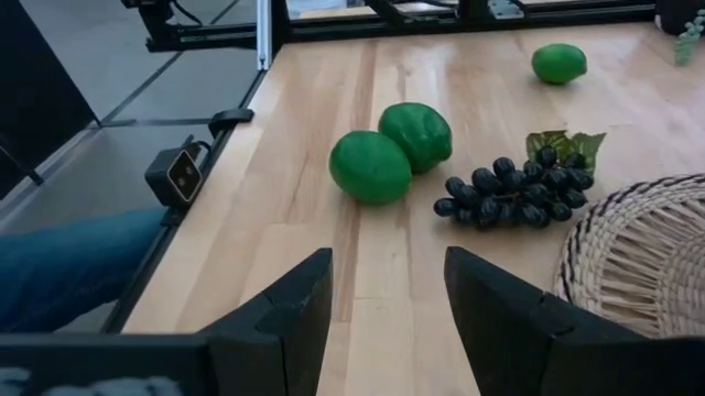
Straight-line range from the fingertips to the green lime at pixel (368, 163): 0.216 m.
The separation between the fingertips and the basket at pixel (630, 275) measures 0.259 m.
